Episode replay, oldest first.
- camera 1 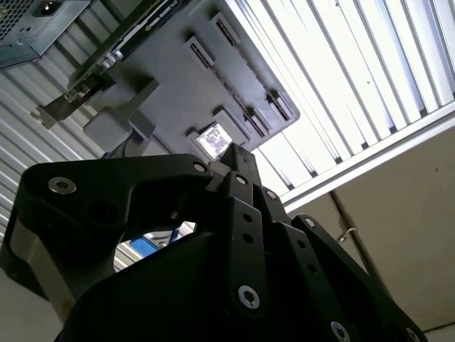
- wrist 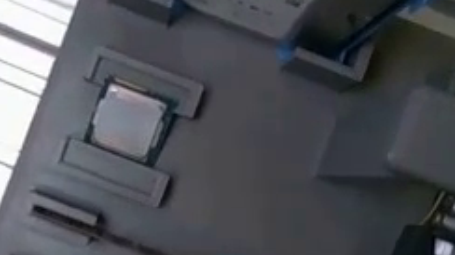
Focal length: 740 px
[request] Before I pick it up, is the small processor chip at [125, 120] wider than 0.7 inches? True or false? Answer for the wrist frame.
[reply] True
